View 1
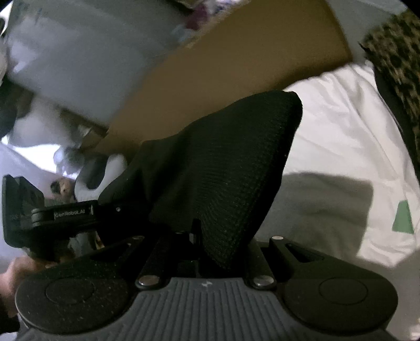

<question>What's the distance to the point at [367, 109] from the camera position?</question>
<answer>8.5 inches</answer>
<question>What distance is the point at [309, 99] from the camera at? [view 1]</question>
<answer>11.9 inches</answer>
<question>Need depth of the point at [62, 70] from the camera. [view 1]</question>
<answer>17.4 inches</answer>
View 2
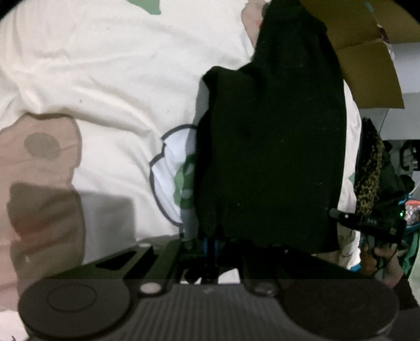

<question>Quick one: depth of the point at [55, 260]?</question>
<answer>3.7 inches</answer>
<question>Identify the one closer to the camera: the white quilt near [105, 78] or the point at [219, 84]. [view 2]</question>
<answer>The white quilt near [105, 78]</answer>
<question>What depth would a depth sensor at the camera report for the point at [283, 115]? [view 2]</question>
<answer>8.6 inches</answer>
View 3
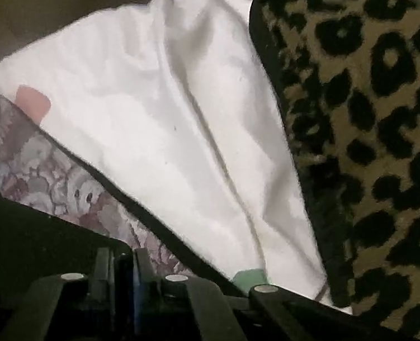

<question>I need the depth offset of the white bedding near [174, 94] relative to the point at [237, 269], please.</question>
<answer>2.0 inches</answer>
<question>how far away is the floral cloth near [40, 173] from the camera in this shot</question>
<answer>10.2 inches</answer>
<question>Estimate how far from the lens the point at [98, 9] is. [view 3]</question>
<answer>14.1 inches</answer>
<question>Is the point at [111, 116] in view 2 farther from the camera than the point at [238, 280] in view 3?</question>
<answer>No</answer>
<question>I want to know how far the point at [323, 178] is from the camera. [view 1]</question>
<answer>10.3 inches</answer>
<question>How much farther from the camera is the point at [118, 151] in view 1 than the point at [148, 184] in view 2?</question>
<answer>26.5 inches</answer>
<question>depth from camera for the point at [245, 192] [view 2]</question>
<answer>7.6 inches</answer>
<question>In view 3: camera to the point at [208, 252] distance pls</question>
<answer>8.0 inches</answer>
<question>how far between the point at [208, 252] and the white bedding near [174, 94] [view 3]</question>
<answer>3.8 inches</answer>
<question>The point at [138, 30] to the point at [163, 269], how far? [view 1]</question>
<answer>20.5 inches</answer>
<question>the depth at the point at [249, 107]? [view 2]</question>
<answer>7.5 inches</answer>
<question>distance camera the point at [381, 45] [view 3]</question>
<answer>6.2 inches</answer>
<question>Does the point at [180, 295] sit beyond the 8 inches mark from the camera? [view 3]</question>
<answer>No</answer>
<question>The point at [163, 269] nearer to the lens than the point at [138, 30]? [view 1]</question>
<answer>Yes</answer>
